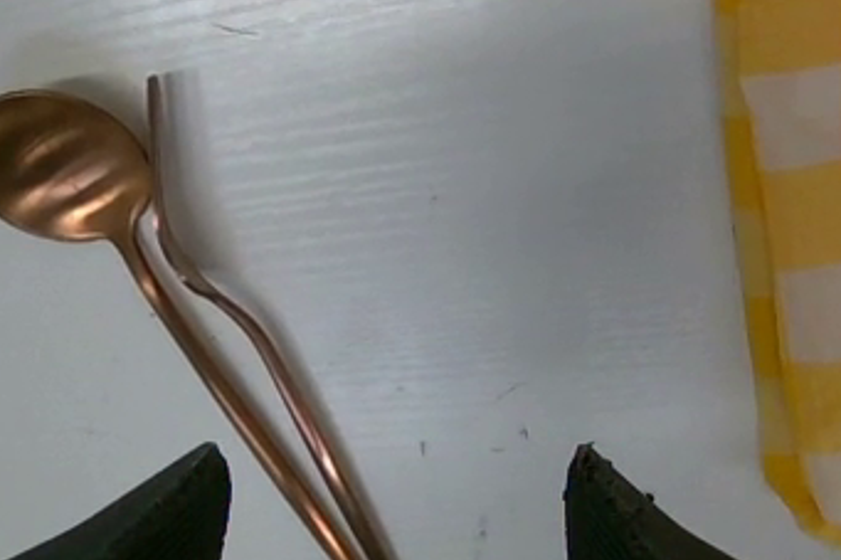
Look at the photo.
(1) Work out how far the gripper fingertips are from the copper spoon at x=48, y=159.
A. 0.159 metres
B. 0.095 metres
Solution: A. 0.159 metres
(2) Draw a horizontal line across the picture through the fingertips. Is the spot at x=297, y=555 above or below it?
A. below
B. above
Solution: A. below
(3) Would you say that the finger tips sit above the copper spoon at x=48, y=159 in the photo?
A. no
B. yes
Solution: A. no
